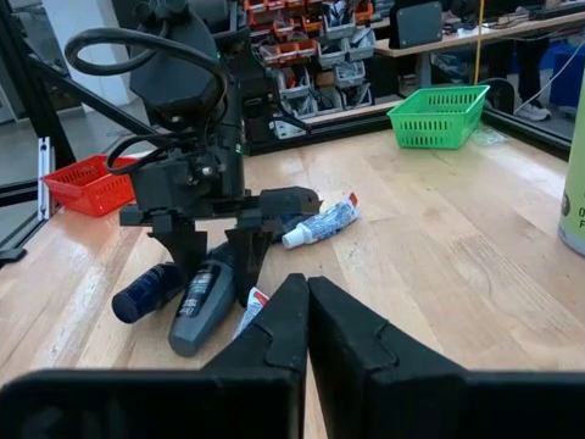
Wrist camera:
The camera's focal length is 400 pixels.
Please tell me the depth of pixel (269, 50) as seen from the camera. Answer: It's 219.5 centimetres away.
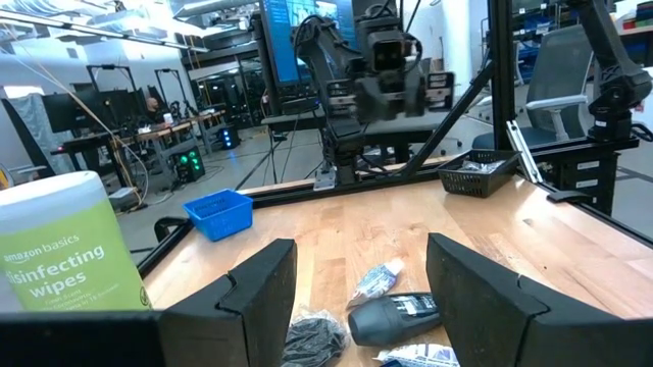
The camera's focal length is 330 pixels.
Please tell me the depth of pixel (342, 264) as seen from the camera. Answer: It's 49.5 centimetres away.
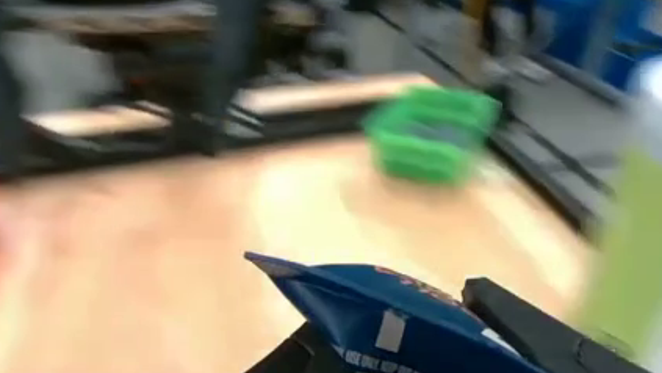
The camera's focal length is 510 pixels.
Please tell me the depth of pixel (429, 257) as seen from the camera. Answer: It's 46.5 centimetres away.
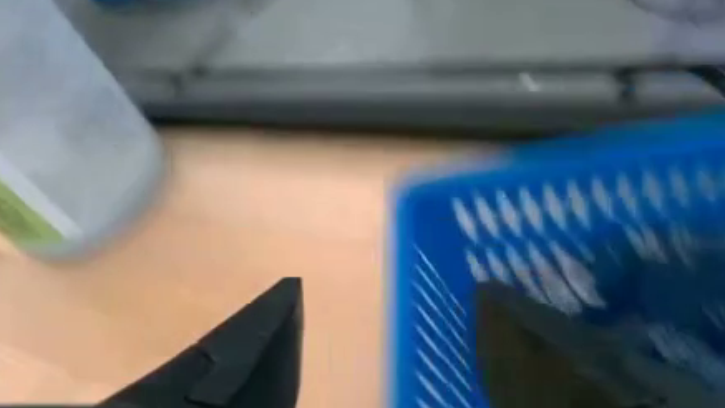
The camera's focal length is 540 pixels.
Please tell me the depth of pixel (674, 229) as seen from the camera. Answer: It's 18.1 centimetres away.
